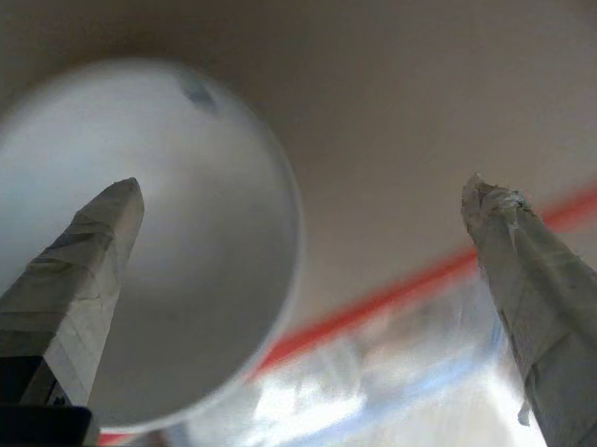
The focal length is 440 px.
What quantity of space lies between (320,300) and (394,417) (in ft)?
0.430

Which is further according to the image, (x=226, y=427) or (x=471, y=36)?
(x=226, y=427)

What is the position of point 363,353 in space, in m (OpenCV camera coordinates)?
(0.053, 0.108, 0.369)

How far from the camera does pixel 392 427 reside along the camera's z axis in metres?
0.391

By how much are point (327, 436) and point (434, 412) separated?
0.314 ft

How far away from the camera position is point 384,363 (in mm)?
371

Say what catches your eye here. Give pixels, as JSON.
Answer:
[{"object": "dish", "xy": [203, 244]}]

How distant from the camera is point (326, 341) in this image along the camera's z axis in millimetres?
375

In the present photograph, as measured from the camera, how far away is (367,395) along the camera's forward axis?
0.376 m

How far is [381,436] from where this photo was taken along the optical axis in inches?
15.48

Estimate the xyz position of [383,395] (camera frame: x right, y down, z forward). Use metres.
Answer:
(0.071, 0.145, 0.378)

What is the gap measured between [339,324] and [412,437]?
4.79 inches

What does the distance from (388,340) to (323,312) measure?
60 mm

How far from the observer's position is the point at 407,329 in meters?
0.371

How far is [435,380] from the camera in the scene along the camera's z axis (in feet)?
1.259

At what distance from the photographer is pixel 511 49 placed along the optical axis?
242mm

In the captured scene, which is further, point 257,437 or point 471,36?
point 257,437
